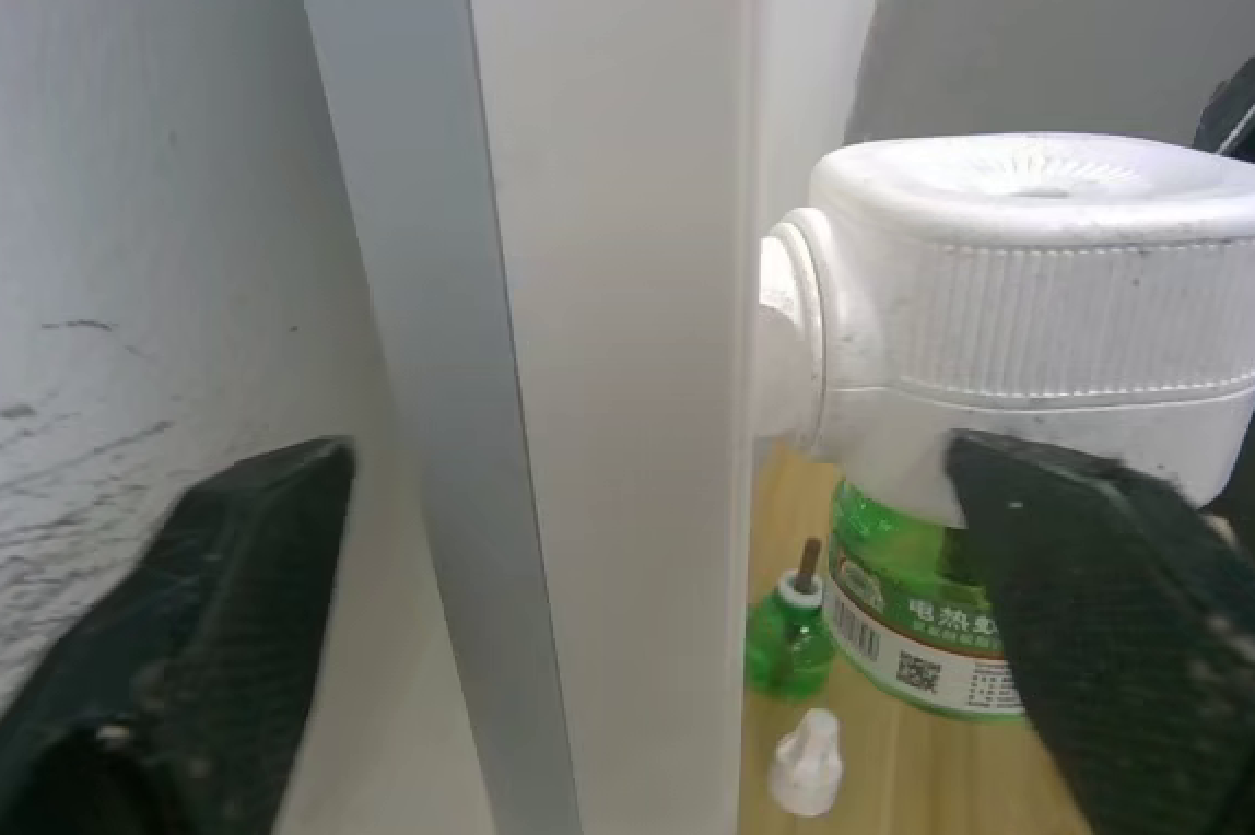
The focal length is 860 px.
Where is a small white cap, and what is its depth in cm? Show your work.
Location: (805, 777)
Edges: (776, 750), (842, 773)
Size in pixels = sqrt((842 - 776)^2 + (773 - 750)^2) = 70 px
Physical size: about 2.1 cm
Depth = focal length * physical size / size in pixels = 860 * 2.1 / 70 = 25.8 cm
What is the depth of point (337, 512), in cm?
8.6
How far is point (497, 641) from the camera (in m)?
0.104
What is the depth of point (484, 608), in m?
0.101
